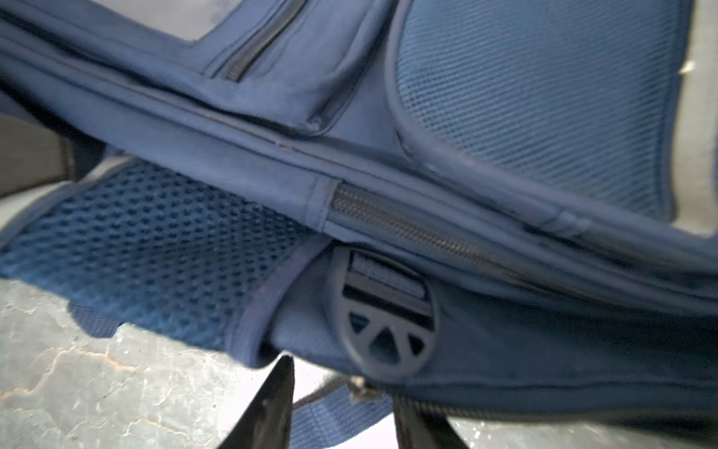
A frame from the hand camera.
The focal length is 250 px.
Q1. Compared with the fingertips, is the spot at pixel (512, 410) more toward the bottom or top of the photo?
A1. bottom

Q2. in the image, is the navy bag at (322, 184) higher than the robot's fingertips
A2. yes

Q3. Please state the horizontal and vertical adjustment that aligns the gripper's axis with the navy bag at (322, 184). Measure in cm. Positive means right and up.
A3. -0.5, 6.5

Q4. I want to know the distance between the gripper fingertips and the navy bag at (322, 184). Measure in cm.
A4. 6.5

